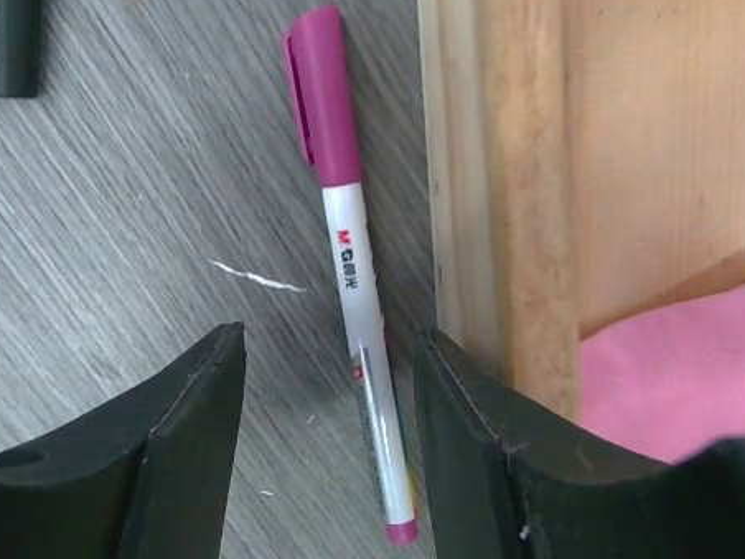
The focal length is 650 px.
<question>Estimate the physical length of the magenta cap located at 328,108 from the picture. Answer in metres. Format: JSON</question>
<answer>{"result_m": 0.041}</answer>
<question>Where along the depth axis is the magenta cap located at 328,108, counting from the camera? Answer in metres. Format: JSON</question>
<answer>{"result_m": 0.153}</answer>
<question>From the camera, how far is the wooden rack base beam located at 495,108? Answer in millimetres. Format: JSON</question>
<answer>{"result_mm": 118}</answer>
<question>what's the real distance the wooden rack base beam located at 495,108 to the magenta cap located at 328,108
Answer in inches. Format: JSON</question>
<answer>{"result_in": 1.9}</answer>
